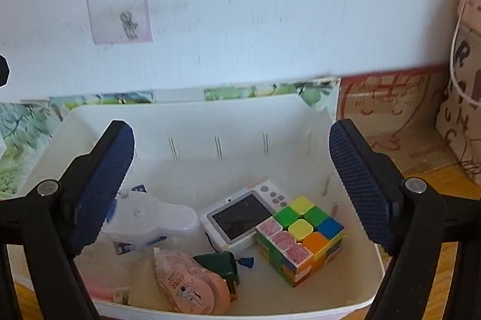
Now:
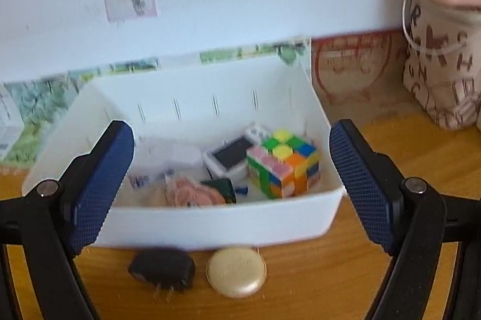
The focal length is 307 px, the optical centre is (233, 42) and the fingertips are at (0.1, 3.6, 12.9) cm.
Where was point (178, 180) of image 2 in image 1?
[170, 256]
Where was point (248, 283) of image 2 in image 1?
out of view
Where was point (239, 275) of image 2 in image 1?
out of view
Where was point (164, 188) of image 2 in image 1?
[153, 262]
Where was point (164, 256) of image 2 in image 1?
out of view
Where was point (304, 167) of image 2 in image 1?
[324, 249]
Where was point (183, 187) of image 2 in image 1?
[176, 266]
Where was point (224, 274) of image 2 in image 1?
out of view
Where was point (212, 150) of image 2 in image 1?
[213, 211]
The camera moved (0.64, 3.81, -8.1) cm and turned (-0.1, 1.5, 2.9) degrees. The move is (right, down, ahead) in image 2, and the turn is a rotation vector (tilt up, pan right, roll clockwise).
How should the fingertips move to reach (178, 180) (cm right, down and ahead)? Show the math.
In image 1: (170, 256)
Lens distortion: too large to triangulate
Depth by eye: about 28.2 cm
Right of the camera: about -5.4 cm
Down from the camera: about 13.9 cm
From the fingertips = (right, down, depth) - fingertips = (-5.4, 13.9, 28.2) - (0.1, 3.6, 12.9) = (-5.5, 10.3, 15.3) cm
Would the fingertips close on that exact spot? no
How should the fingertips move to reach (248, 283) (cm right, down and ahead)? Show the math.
In image 1: out of view, so can't triangulate
Depth by eye: about 20.1 cm
Right of the camera: about 1.3 cm
Down from the camera: about 20.6 cm
From the fingertips = (right, down, depth) - fingertips = (1.3, 20.6, 20.1) - (0.1, 3.6, 12.9) = (1.2, 17.0, 7.2) cm
Would the fingertips close on that exact spot? no
